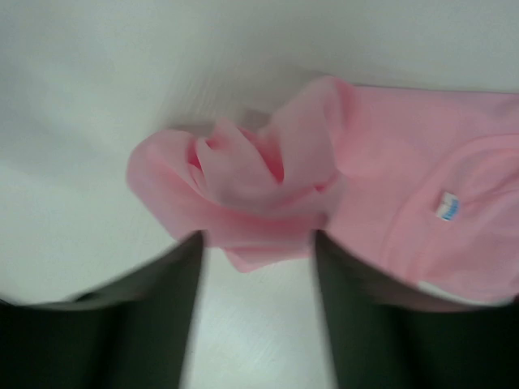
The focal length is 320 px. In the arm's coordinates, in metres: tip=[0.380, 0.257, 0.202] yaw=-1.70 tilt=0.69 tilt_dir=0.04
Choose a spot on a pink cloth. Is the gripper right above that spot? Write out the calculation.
Pink cloth: pixel (402, 146)
Where the gripper would land: (284, 179)
Offset right in the image ≈ 0.114 m
Offset up in the image ≈ 0.034 m
Image right, in the arm's axes = (cos(yaw), sin(yaw)) = (cos(-1.70), sin(-1.70)) = (-0.129, -0.992)
Image up, in the arm's axes = (-sin(yaw), cos(yaw)) = (0.992, -0.129)
Move = offset right * image right + offset up * image up = 0.114 * (-0.129, -0.992) + 0.034 * (0.992, -0.129) = (0.019, -0.117) m
New position = tip + move = (0.380, 0.257) + (0.019, -0.117) = (0.399, 0.140) m
Distance to move = sqrt(0.019^2 + (-0.117)^2) = 0.119 m
Lined up (within 0.02 m)? 0.119 >= 0.02, so no
